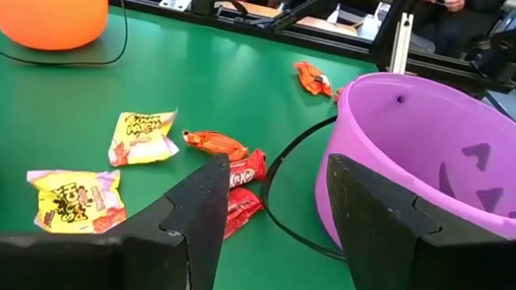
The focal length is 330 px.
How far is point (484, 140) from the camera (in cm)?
31.6
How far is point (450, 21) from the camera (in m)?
1.880
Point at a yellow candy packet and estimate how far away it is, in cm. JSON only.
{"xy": [82, 208], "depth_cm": 28.4}
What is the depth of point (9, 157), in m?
0.328
